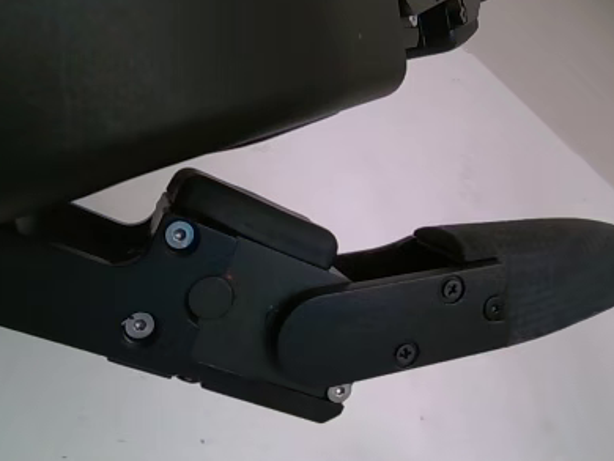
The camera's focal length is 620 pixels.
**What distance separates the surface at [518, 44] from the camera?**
462 millimeters

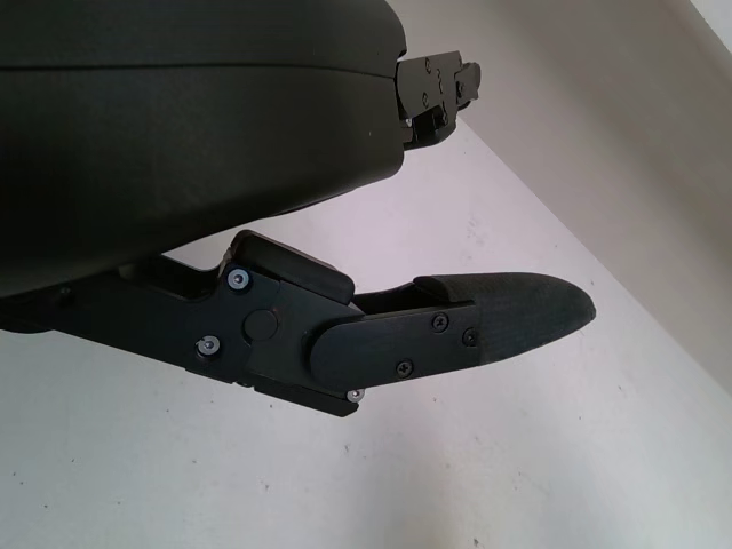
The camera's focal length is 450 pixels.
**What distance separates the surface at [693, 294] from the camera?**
548 millimeters

